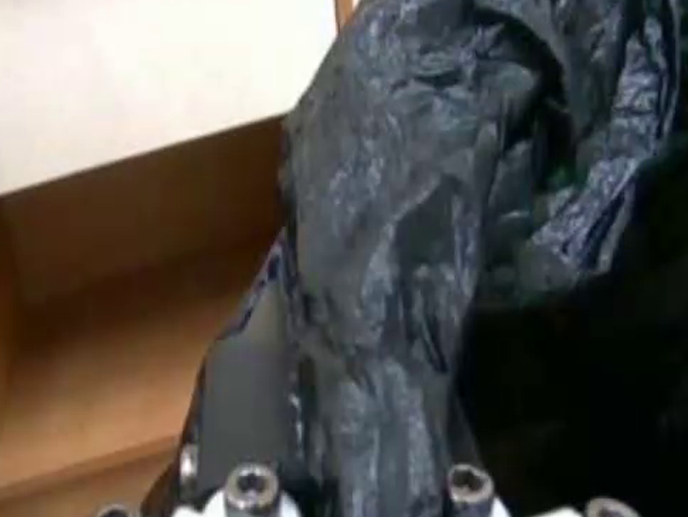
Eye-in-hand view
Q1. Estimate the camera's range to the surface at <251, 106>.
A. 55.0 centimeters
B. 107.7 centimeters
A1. A

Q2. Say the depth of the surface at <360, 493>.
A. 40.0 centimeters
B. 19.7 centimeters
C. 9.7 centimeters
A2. C

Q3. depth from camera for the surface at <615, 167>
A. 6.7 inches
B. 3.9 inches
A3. A

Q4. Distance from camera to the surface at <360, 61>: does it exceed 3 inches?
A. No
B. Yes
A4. B

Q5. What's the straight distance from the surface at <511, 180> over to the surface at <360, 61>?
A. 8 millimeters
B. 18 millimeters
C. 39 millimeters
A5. C

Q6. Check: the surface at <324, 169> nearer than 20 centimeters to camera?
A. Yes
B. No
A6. A

